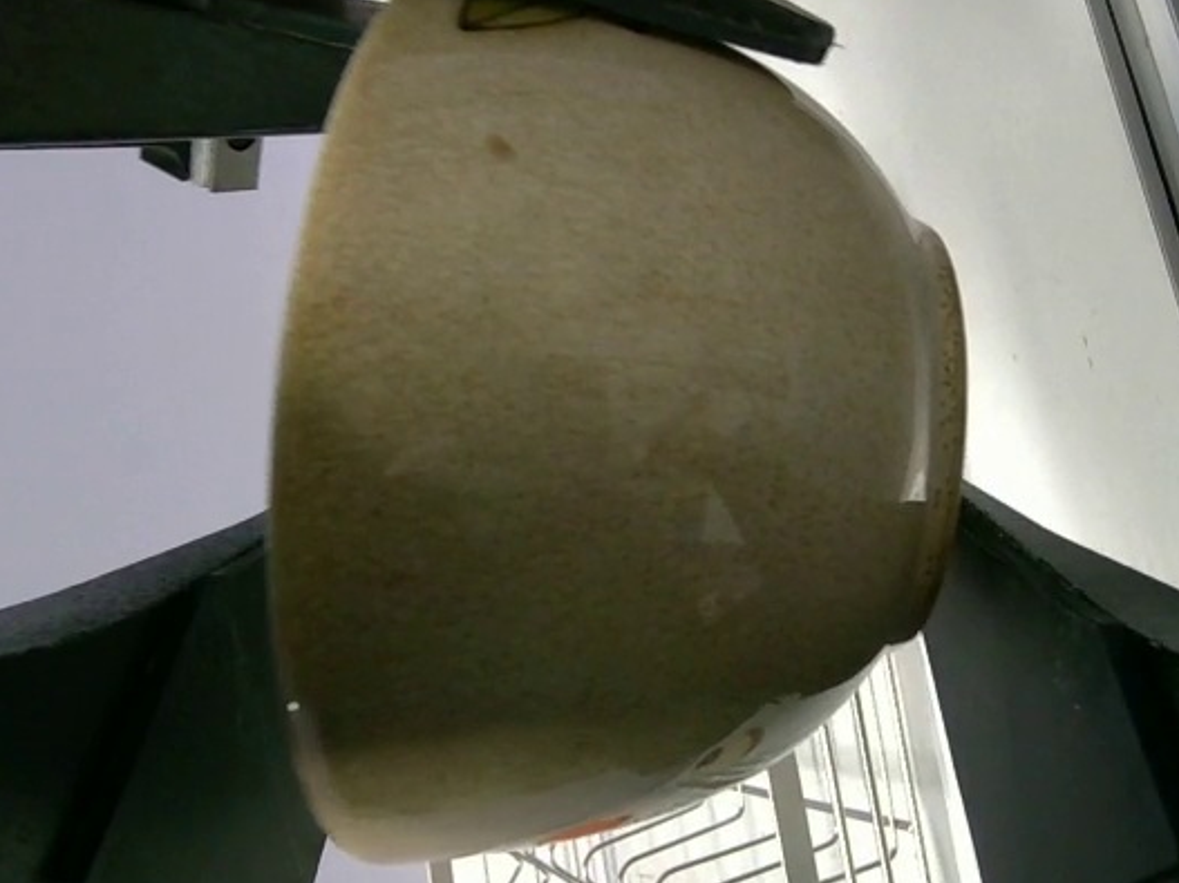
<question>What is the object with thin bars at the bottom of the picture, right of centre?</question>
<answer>A metal wire rack</answer>
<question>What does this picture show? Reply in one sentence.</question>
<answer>A glossy beige bowl is held on its side between dark gripper fingers, with a metal wire rack partly visible behind it.</answer>
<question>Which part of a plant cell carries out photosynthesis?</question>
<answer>The chloroplast</answer>
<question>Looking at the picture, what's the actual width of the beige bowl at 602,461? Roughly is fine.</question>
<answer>3 inches</answer>
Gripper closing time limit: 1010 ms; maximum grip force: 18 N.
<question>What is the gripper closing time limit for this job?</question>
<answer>The gripper closing time limit is 1010 ms.</answer>
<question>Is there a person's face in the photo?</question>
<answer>No, there isn't.</answer>
